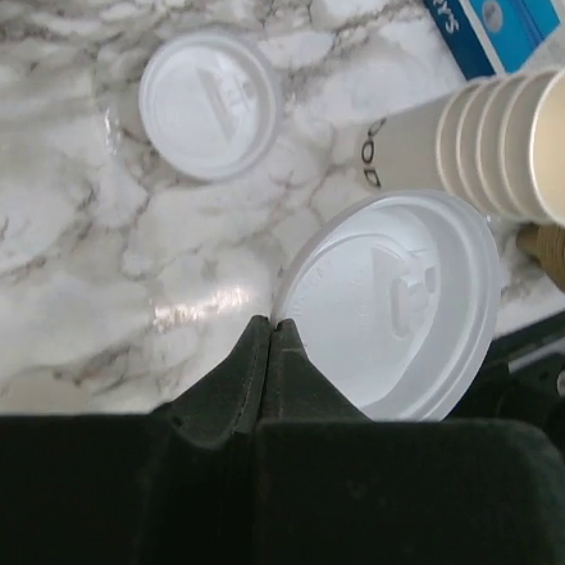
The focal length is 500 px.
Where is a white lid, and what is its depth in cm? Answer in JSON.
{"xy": [210, 90], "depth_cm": 32.5}
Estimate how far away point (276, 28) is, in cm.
36.6
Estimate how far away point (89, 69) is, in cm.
31.1
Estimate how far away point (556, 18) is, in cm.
46.4
